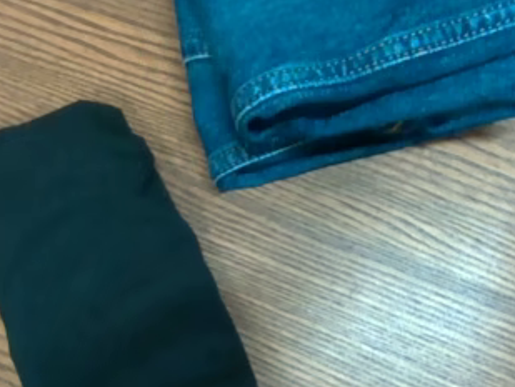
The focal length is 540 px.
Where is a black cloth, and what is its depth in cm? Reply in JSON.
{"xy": [129, 351], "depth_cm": 24.0}
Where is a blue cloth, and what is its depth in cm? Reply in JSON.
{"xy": [375, 40], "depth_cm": 22.2}
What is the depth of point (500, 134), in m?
0.280
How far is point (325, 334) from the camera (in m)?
0.266
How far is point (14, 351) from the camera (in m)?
0.255
